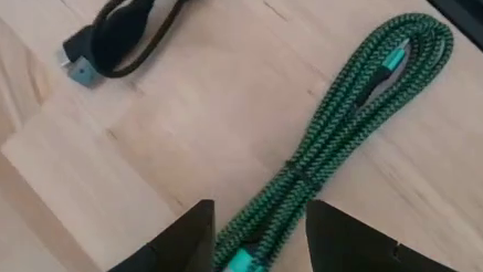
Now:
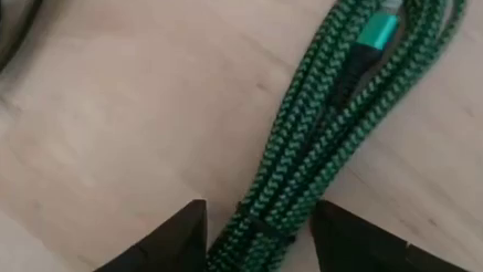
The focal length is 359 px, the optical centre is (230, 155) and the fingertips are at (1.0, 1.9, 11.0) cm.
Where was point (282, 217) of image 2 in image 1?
[316, 172]
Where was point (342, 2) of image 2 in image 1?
[369, 42]
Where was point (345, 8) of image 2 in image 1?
[371, 46]
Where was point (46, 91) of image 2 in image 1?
[164, 82]
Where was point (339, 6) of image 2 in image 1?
[367, 44]
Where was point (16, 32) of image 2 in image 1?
[151, 42]
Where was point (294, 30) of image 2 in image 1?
[335, 57]
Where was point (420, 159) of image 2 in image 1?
[414, 150]
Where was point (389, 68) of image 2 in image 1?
[398, 85]
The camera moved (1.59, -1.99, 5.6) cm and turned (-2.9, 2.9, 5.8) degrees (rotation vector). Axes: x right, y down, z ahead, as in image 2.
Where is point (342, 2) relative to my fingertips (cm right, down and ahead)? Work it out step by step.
Same point in image 1: (369, 42)
Lens distortion: small
With the camera's turn undone = (369, 42) rotated by (2.9, -2.9, -5.8) degrees = (338, 11)
Shift in y = 11 - 2 = 9 px, too small to triangulate
Estimated depth ≈ 10.6 cm
Right of the camera = (x - centre x) · depth / focal length = (342 - 230) · 10.6 / 359 = 3.3 cm
Down from the camera = (y - centre y) · depth / focal length = (2 - 155) · 10.6 / 359 = -4.5 cm
From the fingertips = (right, down, depth) - fingertips = (3.3, -4.5, 10.6) - (1.0, 1.9, 11.0) = (2.3, -6.4, -0.4) cm
Between the fingers? no
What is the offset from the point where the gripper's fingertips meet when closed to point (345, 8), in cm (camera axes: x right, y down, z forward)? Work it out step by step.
Same point in image 1: (371, 46)
Lens distortion: small
With the camera's turn undone = (371, 46) rotated by (2.9, -2.9, -5.8) degrees = (340, 15)
Shift in y = 15 - 8 = 7 px, too small to triangulate
Estimated depth ≈ 10.6 cm
Right of the camera = (x - centre x) · depth / focal length = (345 - 230) · 10.6 / 359 = 3.4 cm
Down from the camera = (y - centre y) · depth / focal length = (8 - 155) · 10.6 / 359 = -4.3 cm
From the fingertips = (right, down, depth) - fingertips = (3.4, -4.3, 10.6) - (1.0, 1.9, 11.0) = (2.4, -6.2, -0.4) cm
Between the fingers? no
